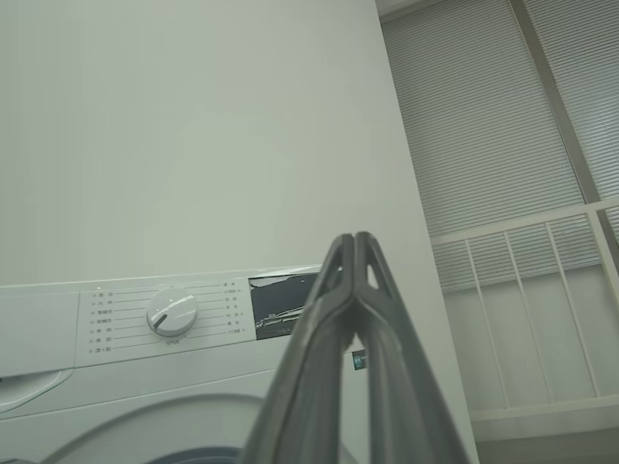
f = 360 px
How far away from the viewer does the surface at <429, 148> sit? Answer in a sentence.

The camera is 1.84 m from the surface at <429, 148>.

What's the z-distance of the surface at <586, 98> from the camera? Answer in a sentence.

That's 1.49 m.

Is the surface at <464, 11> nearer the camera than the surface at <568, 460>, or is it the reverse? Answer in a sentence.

The nearer one is the surface at <568, 460>.

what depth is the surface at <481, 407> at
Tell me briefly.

Estimated at 1.70 m.

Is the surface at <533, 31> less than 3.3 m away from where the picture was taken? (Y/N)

Y.

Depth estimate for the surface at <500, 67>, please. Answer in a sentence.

The depth is 1.68 m.

